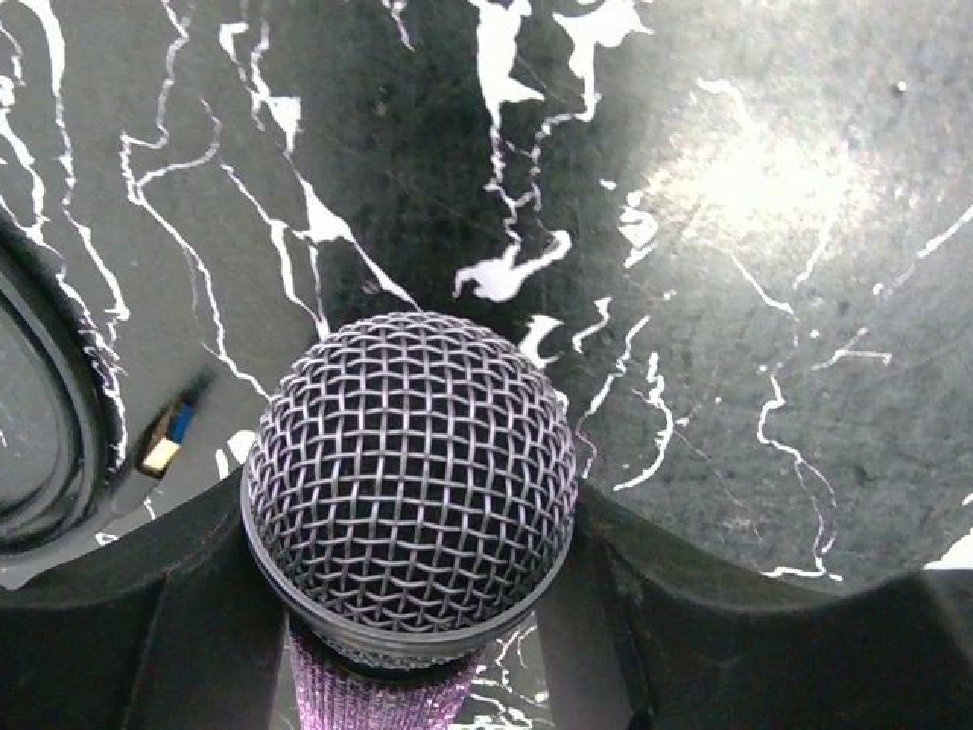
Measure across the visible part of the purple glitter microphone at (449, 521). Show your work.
Physical span ≈ 4.8 cm
Edge pixels: (244, 521), (572, 521)
Span in the image = 572 − 244 = 328 px
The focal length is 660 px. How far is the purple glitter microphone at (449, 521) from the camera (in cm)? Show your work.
Distance = focal length × physical span / span in the image = 660 × 4.8 / 328 = 9.7 cm
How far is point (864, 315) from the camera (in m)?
0.121
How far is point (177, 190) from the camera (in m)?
0.121
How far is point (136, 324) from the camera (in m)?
0.142
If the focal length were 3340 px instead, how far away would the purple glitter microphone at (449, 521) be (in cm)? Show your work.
Distance = focal length × physical span / span in the image = 3340 × 4.8 / 328 = 48.9 cm
